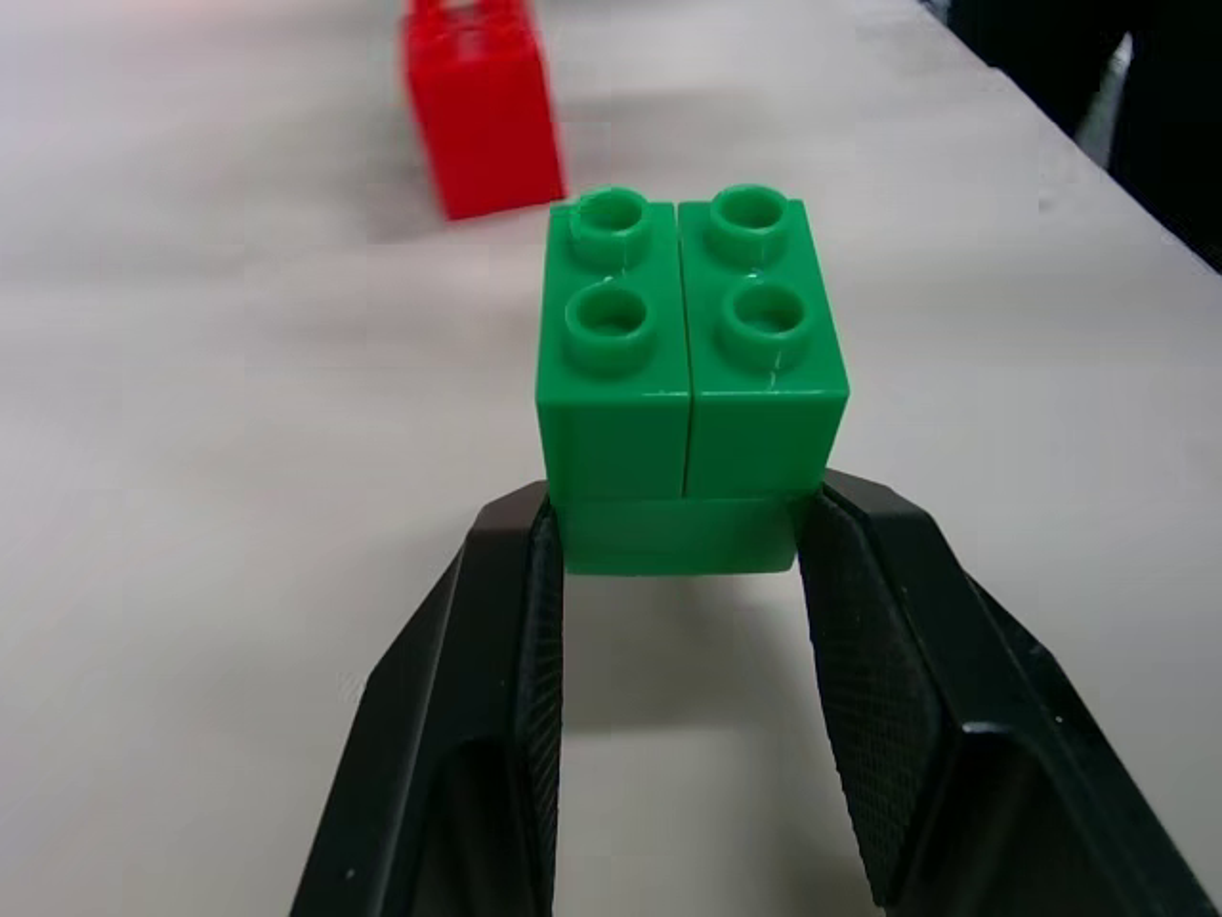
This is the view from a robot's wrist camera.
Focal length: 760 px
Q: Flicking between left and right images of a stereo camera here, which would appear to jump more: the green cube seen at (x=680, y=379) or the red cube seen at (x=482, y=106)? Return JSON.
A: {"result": "the green cube"}
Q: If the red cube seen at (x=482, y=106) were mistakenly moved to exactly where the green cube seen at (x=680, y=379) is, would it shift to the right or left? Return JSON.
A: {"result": "right"}
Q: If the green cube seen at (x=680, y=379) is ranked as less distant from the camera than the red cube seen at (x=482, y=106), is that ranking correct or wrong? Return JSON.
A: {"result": "correct"}
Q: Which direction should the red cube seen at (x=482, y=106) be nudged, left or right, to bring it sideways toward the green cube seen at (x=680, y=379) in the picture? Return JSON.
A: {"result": "right"}
